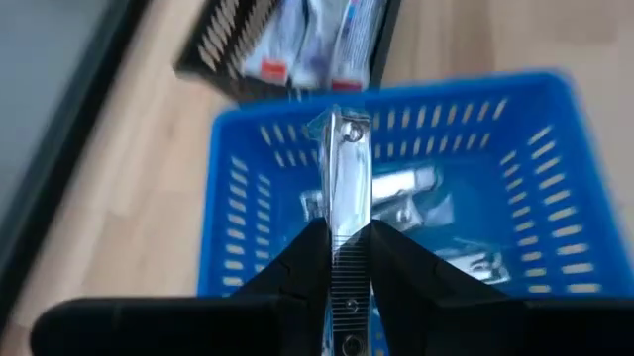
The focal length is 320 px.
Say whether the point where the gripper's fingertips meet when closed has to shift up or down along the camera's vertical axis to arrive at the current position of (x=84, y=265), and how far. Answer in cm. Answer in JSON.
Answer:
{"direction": "down", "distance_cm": 3.5}

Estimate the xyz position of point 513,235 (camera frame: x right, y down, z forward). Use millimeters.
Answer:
(98, 28, 161)

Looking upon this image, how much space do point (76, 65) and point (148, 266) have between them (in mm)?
168

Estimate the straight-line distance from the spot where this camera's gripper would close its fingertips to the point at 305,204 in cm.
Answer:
7.6

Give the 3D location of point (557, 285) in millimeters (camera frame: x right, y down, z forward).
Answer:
(97, 43, 130)

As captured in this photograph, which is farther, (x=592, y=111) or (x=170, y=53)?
(x=170, y=53)

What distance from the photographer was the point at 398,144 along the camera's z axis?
172mm

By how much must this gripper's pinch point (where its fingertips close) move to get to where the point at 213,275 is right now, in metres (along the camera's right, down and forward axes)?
(-0.054, 0.020, 0.022)

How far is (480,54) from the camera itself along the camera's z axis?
200 mm

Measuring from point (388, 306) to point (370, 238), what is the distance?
0.020 metres

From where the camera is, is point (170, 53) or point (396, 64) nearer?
point (396, 64)

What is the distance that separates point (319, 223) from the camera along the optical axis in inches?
3.98

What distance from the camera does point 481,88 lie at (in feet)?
0.447

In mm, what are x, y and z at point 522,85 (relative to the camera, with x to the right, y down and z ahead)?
(85, -40, 133)

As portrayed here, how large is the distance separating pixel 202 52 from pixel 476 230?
0.181 metres

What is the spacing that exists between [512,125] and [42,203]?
28.7 centimetres

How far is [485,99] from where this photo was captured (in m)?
0.142

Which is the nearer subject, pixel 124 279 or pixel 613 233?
pixel 613 233

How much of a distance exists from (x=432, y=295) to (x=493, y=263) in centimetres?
11.8

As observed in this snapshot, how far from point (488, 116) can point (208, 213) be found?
13.6 cm

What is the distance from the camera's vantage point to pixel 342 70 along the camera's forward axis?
18.9cm

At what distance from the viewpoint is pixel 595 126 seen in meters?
0.174

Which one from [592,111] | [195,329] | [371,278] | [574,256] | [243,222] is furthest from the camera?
[592,111]

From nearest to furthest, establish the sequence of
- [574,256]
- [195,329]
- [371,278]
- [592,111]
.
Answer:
1. [195,329]
2. [371,278]
3. [574,256]
4. [592,111]

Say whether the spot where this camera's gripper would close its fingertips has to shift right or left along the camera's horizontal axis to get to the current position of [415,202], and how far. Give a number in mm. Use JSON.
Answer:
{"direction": "right", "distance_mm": 43}

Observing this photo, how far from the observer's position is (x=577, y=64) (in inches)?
7.36

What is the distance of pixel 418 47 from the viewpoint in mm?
210
